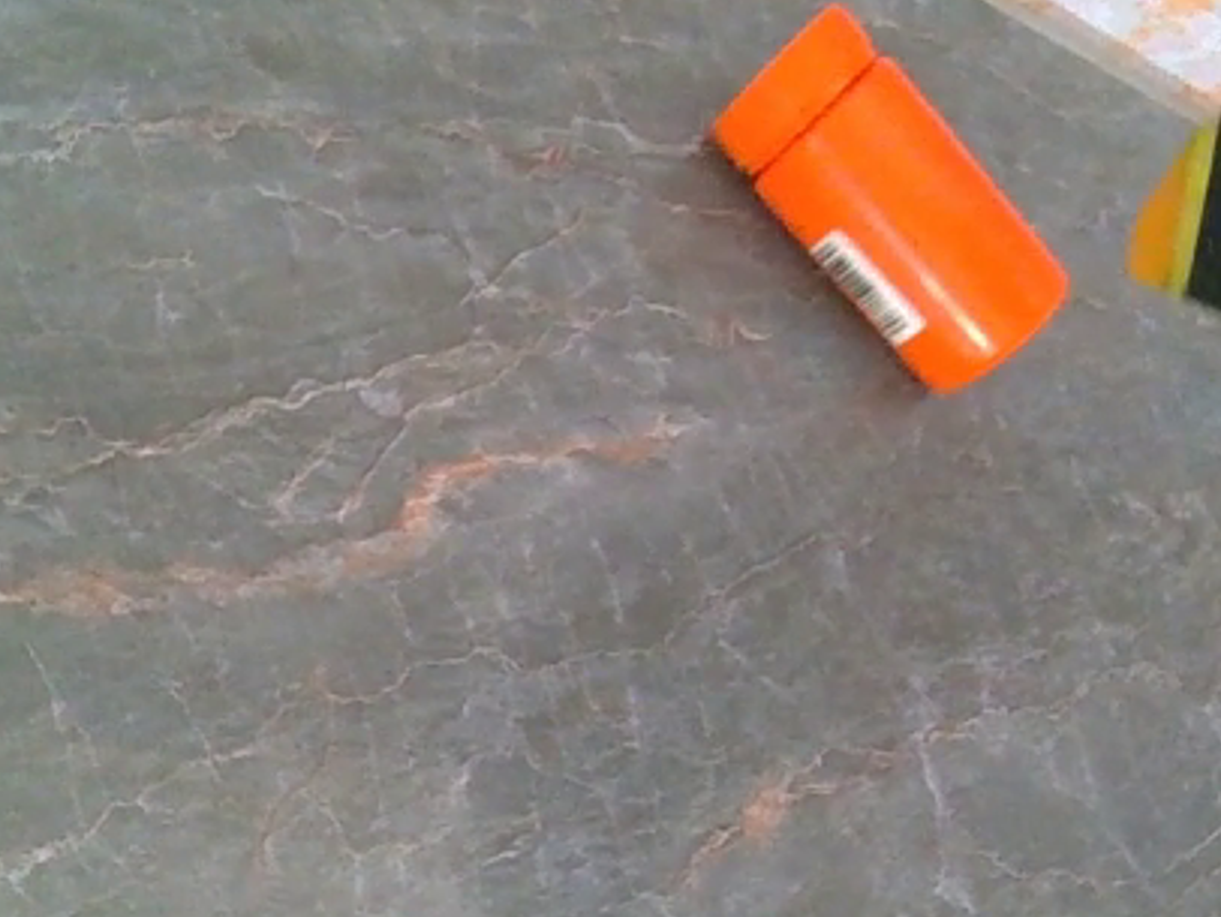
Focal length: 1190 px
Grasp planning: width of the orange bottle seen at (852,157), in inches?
2.0 inches.
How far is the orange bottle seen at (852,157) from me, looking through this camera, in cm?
33.9 centimetres.
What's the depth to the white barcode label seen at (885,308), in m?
0.356 metres.
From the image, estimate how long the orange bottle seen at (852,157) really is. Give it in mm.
110 millimetres.
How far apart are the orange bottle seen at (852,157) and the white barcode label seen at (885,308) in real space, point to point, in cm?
4.4 centimetres.
